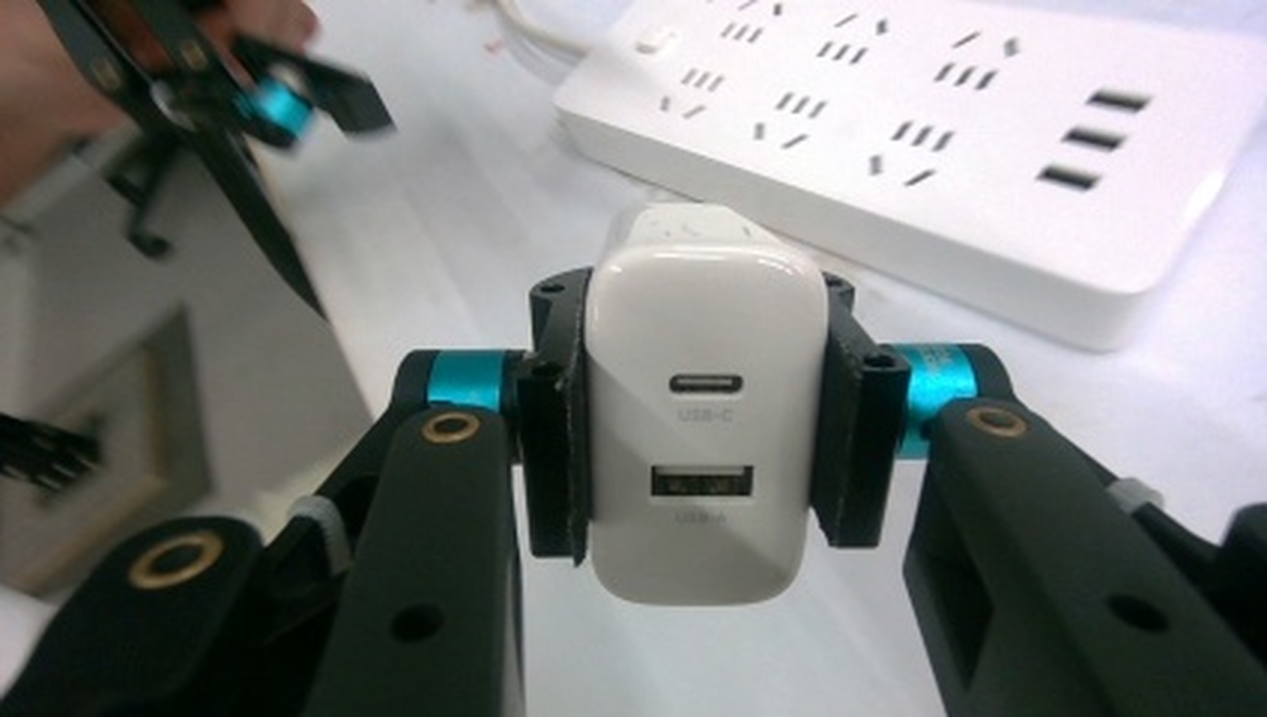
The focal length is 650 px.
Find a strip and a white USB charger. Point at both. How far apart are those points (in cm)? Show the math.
Strip: at (927, 120), depth: about 19.2 cm
White USB charger: at (703, 404), depth: about 9.5 cm
Gap across the image: about 10.9 cm
Depth gap = 19.2 - 9.5 = 9.7 cm
Total distance = sqrt(gap across the image^2 + depth gap^2) = sqrt(10.9^2 + 9.7^2) = 14.6 cm
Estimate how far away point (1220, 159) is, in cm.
15.5
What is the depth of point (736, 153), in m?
0.214
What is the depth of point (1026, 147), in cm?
17.6
